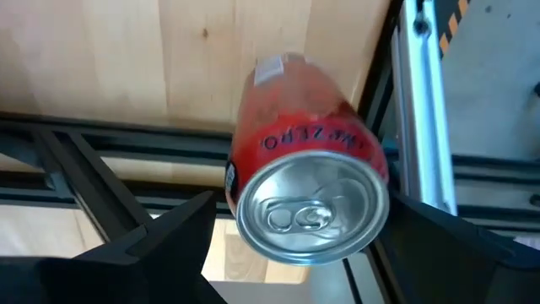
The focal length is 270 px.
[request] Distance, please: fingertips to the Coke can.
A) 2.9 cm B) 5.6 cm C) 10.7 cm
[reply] A
